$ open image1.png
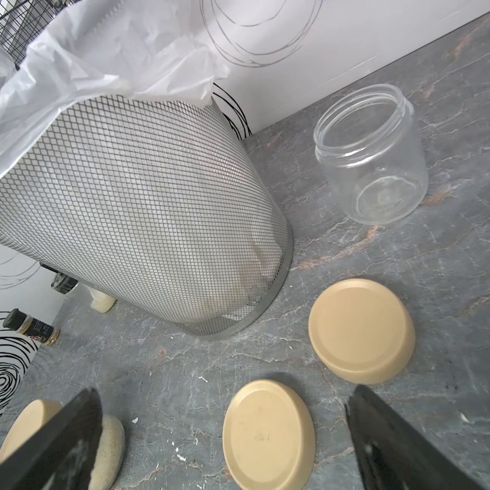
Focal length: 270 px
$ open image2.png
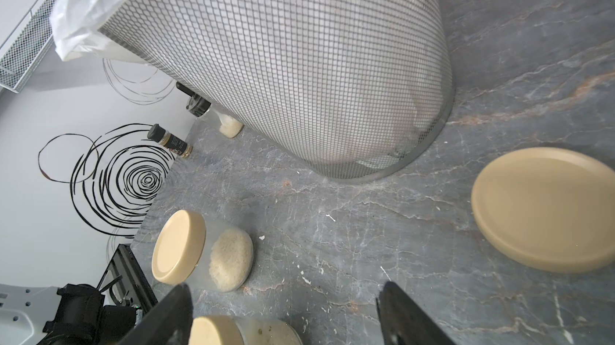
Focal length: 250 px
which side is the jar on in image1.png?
right
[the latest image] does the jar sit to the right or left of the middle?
left
